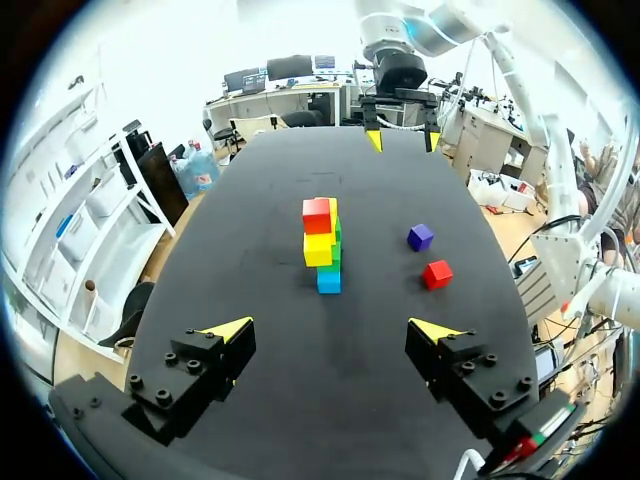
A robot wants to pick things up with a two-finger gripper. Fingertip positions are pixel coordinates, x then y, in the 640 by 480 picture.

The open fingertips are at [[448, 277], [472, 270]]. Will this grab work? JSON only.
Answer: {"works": false, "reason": "misses"}

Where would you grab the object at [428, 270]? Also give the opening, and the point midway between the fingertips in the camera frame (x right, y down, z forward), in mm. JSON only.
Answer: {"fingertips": [[415, 266], [455, 288]], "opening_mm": 75, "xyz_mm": [162, 51, 292]}

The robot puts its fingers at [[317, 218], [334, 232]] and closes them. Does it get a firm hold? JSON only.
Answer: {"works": false, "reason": "too_narrow"}

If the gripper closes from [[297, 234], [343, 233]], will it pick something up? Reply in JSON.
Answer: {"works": true}

